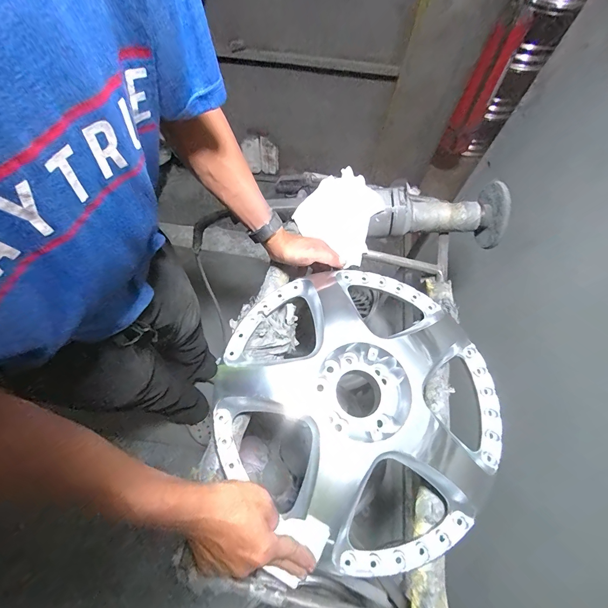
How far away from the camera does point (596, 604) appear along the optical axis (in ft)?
1.72

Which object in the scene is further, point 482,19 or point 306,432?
point 482,19

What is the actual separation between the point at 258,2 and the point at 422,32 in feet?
1.89

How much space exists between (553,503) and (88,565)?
56.64 inches

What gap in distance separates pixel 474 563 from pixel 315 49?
1574 millimetres

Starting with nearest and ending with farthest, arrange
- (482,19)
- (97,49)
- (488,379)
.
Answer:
(97,49), (488,379), (482,19)

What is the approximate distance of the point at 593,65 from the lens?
0.60 metres

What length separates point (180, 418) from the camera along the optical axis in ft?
3.39

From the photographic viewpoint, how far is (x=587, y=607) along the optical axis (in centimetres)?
52.9

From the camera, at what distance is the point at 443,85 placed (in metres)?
1.17

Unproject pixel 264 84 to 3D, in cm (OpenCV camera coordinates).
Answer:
(-17.1, -95.0, 129.7)

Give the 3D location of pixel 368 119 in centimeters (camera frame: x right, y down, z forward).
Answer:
(29.2, -82.6, 134.7)

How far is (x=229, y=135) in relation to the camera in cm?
42.1

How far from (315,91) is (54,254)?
1.44 m

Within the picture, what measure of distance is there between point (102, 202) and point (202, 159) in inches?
7.28

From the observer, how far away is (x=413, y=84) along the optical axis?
1196mm

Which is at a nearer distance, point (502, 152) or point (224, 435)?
point (224, 435)

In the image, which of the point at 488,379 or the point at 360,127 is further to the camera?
the point at 360,127

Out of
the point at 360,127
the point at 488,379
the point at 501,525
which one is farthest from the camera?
the point at 360,127

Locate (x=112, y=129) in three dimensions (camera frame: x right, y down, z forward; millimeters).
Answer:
(-154, -141, 242)

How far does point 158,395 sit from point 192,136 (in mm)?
629

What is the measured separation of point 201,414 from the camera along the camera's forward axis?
1058mm

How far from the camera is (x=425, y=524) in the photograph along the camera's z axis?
1.378 feet
